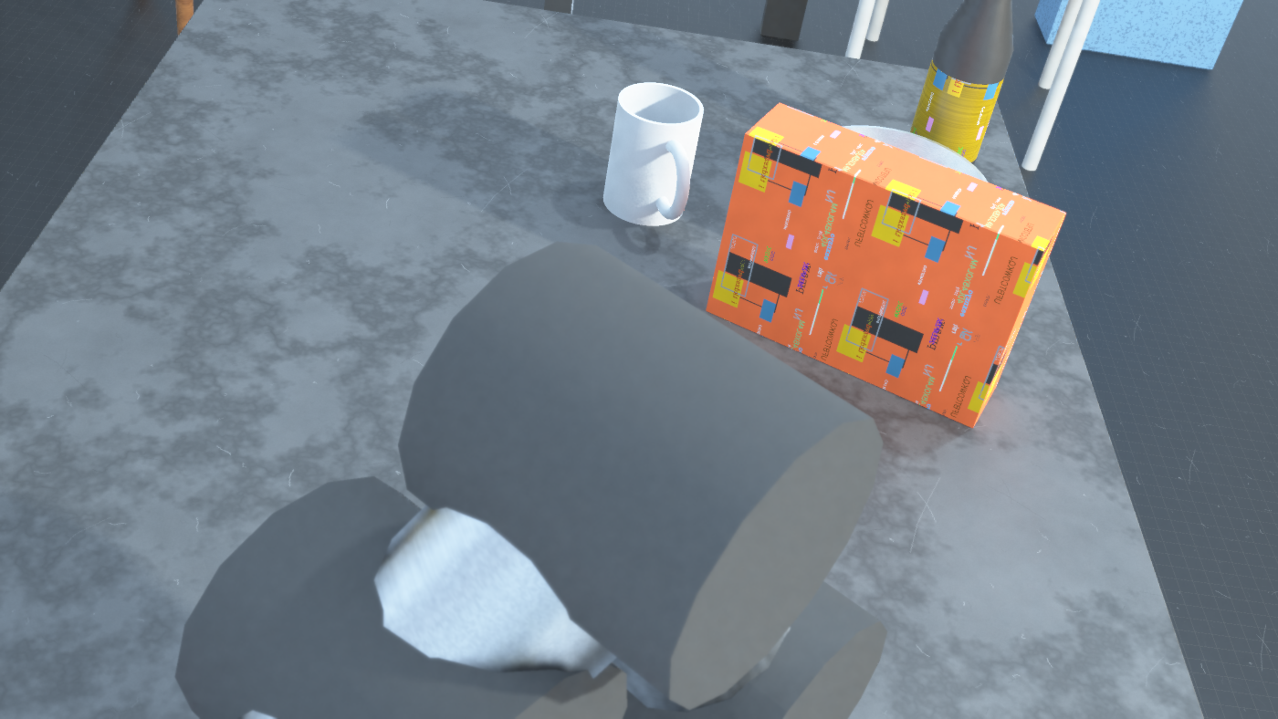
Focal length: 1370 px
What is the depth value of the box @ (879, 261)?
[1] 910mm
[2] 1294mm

[1] 910mm

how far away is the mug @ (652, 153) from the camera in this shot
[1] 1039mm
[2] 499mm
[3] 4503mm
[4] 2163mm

[1] 1039mm

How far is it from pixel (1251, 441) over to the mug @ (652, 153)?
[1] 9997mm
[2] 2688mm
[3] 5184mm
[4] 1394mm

[4] 1394mm

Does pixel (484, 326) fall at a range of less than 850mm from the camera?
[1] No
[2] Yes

[2] Yes

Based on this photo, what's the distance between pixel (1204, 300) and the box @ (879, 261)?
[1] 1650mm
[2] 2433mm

[1] 1650mm

